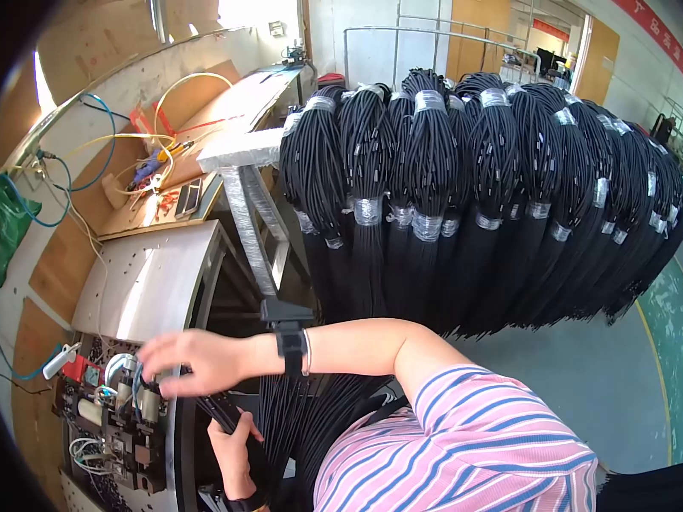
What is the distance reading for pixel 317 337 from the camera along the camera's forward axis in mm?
311

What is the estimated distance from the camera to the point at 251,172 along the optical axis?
24.17 inches

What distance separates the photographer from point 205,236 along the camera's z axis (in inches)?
25.35

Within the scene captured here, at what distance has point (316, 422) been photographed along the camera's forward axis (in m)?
0.45

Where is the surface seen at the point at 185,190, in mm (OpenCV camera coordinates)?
(-714, -292, 1009)

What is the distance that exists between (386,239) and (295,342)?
12.77 inches

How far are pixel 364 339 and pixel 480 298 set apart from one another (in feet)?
1.29

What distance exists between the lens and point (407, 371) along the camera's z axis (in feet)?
0.92

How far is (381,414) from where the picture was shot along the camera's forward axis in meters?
0.43

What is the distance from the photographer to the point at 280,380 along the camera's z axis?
1.829 ft

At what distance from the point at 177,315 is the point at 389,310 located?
0.54 metres

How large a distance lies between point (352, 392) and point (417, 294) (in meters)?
0.28

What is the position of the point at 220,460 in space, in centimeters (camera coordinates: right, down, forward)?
(-19.5, 30.1, 27.3)

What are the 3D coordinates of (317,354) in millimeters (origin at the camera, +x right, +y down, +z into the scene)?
(-32, 121, 307)

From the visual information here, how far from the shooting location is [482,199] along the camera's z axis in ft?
1.22

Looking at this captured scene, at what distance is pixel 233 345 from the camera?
27.2 centimetres

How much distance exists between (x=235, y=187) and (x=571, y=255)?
80.3 centimetres

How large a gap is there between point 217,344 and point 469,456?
0.27m
